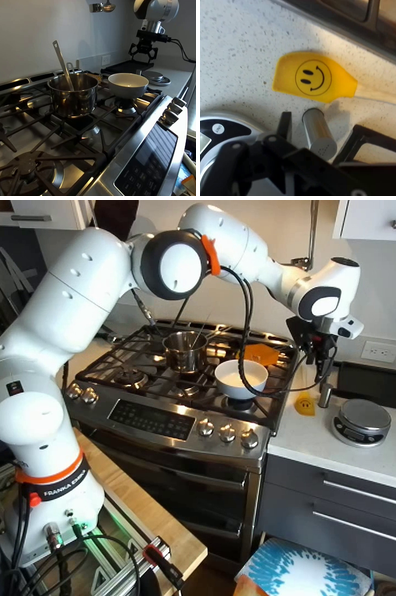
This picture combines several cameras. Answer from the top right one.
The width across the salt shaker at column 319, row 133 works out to 30 millimetres.
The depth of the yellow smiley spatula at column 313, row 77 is 269 millimetres.
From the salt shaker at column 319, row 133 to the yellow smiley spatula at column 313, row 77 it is 78 millimetres.
